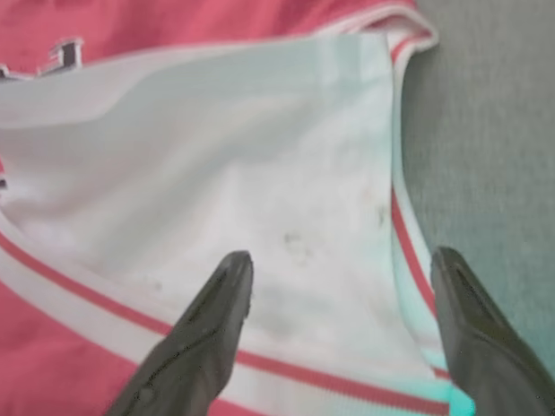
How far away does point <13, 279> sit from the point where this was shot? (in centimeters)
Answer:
14.5 cm from the camera.
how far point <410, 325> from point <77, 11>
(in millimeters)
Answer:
221 mm or so.
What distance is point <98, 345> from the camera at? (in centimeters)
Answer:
Its depth is about 13.3 cm.
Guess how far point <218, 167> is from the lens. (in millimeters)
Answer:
Approximately 148 mm.
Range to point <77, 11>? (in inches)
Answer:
9.2 in from the camera.
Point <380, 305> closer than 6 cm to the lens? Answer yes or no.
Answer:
no
